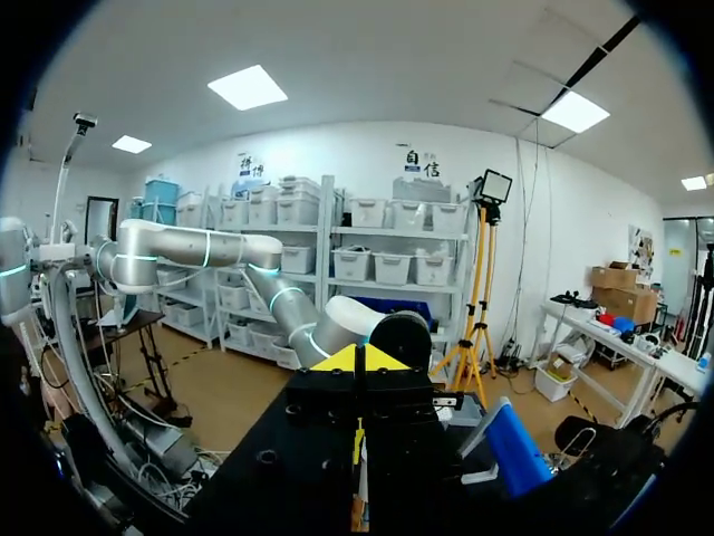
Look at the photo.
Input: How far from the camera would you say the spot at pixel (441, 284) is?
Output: approx. 1.75 metres
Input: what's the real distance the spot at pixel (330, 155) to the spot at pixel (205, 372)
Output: approx. 2.56 metres
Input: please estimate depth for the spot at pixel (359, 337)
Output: approx. 0.38 metres
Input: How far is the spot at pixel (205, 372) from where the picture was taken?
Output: approx. 1.68 metres
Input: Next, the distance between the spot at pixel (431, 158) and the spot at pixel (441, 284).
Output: approx. 1.35 metres
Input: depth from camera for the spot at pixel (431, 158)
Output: approx. 2.23 metres
